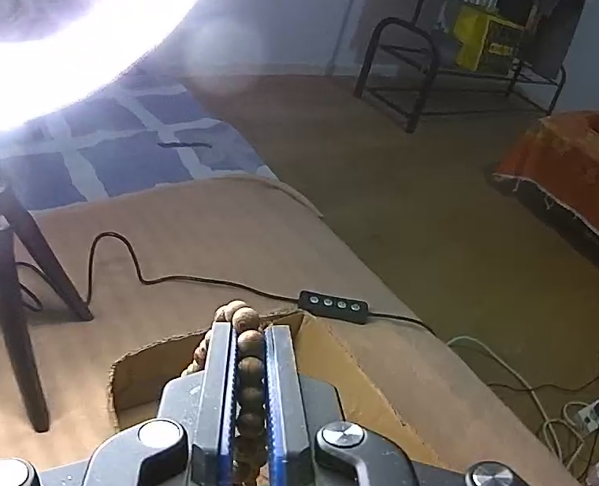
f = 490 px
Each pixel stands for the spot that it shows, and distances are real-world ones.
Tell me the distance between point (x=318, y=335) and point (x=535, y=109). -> The distance is about 294.1 cm.
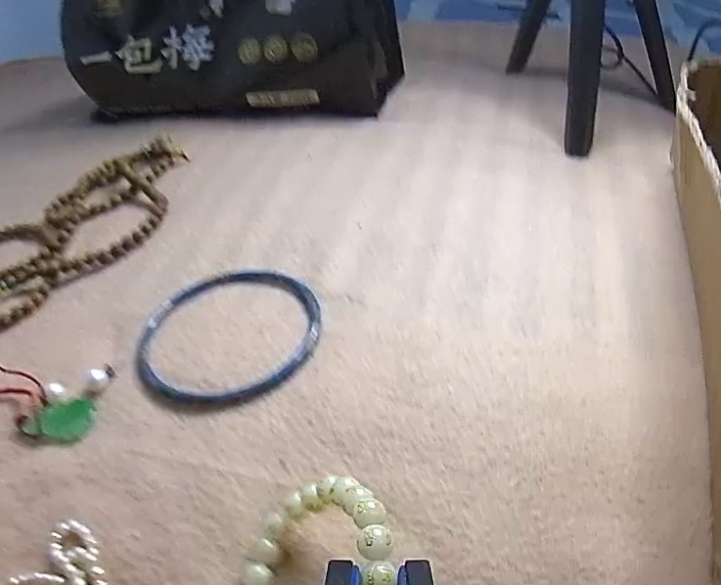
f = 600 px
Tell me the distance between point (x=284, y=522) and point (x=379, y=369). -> The distance is about 6.4 cm.
